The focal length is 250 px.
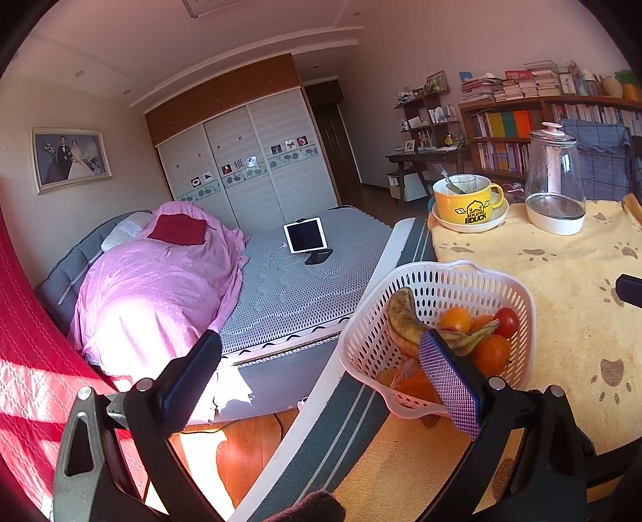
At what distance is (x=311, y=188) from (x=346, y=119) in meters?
2.42

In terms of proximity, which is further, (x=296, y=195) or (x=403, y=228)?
(x=296, y=195)

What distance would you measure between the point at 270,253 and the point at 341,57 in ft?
12.63

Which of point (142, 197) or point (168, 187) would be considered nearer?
point (142, 197)

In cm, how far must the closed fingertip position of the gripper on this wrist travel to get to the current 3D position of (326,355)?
85.5

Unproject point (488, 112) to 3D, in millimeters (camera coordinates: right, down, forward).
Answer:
(1267, -1124, 1262)

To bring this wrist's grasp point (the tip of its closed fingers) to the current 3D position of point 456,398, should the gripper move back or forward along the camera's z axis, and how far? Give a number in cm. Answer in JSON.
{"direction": "back", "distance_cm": 6.0}

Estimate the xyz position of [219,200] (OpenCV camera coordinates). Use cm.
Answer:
(-146.5, -92.7, 336.3)

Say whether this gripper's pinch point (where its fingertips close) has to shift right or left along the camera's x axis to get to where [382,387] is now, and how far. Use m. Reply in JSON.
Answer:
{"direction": "right", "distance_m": 0.045}

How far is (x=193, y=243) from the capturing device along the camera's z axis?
156.2 cm

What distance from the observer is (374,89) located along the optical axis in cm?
301.5

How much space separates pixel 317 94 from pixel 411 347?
540.0 cm

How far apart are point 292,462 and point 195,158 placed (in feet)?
12.55

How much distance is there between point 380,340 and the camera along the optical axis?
244mm

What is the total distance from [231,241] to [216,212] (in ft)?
5.71

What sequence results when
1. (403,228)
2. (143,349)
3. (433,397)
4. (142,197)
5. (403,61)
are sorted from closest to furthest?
(433,397) → (403,228) → (143,349) → (403,61) → (142,197)

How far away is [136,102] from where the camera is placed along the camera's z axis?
225.1 cm

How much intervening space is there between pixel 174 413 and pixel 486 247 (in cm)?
47.0

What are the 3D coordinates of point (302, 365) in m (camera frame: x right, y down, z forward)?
(-0.064, 0.401, 0.914)

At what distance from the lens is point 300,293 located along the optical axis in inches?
43.54

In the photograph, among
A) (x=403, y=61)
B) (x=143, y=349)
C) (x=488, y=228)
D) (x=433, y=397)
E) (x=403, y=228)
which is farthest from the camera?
(x=403, y=61)

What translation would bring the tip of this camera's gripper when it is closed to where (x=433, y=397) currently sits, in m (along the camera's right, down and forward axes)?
(0.086, 0.066, 0.021)

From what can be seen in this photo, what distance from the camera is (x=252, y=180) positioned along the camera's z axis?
3.36 m

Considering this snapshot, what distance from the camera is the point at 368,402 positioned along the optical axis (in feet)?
0.73

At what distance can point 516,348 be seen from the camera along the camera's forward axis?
0.16 m

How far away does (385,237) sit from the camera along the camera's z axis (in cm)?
140.2

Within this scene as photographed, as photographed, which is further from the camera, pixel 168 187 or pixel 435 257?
pixel 168 187
